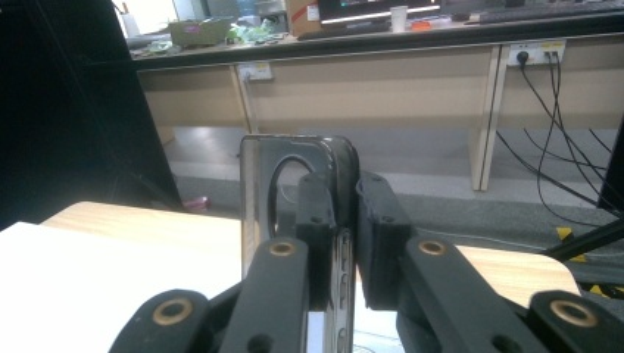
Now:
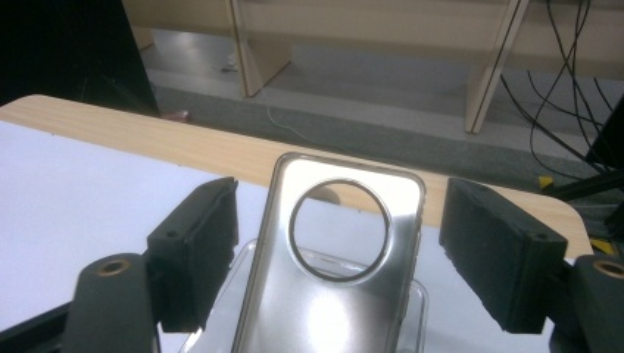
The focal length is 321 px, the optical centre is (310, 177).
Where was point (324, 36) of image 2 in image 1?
[327, 118]
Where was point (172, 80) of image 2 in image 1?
[192, 169]
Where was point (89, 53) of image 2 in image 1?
[120, 155]
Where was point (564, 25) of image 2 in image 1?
[542, 88]
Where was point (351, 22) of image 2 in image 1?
[349, 104]
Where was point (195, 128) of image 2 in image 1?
[216, 219]
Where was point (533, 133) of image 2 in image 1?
[540, 184]
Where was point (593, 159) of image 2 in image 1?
[605, 205]
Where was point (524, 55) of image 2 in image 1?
[513, 115]
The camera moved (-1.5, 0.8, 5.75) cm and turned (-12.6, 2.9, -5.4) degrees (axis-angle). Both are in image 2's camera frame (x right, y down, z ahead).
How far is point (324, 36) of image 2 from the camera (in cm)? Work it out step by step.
Same point in image 1: (327, 118)
Lens distortion: small
Corrected for the turn = (327, 118) rotated by (12.6, -2.9, 5.4) degrees = (321, 42)
Disparity in y = 42 − 36 = 6 px, too small to triangulate
Estimated depth ≈ 146.3 cm
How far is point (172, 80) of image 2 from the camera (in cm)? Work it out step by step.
Same point in image 1: (192, 169)
Lens distortion: small
Corrected for the turn = (192, 169) rotated by (12.6, -2.9, 5.4) degrees = (173, 83)
Disparity in y = 83 − 80 = 3 px, too small to triangulate
Estimated depth ≈ 196.4 cm
